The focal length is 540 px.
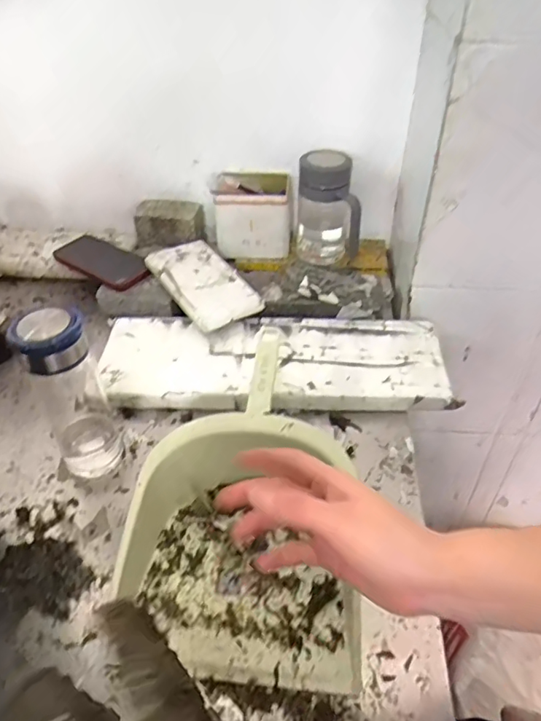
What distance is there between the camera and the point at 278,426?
0.548m

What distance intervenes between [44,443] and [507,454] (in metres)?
0.847

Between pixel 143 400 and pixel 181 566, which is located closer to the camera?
pixel 181 566

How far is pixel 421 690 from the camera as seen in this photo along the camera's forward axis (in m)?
0.449

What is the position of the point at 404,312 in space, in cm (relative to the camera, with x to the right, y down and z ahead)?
(21.0, -7.6, 84.5)

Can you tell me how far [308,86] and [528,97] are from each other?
33.0cm

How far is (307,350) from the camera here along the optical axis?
74.2cm

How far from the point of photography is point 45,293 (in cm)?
90.9

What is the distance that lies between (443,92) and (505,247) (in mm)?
457

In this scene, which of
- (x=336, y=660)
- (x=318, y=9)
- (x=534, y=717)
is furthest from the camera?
(x=318, y=9)

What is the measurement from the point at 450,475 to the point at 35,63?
1040 mm

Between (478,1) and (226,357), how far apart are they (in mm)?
488

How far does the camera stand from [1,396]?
71.3cm

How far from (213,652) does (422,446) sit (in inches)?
27.28

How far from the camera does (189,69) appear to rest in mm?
843

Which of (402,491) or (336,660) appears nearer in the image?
(336,660)

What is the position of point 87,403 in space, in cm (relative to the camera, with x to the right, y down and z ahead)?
(-22.5, 5.2, 65.9)

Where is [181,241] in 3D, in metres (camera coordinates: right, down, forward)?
(-0.149, -0.201, 0.906)

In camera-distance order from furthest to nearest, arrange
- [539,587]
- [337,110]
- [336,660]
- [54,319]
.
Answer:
1. [337,110]
2. [54,319]
3. [336,660]
4. [539,587]

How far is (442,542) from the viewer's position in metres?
0.322

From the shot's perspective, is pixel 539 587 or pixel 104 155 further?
pixel 104 155

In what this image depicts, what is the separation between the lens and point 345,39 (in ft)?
2.580

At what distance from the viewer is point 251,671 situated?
45.2 cm
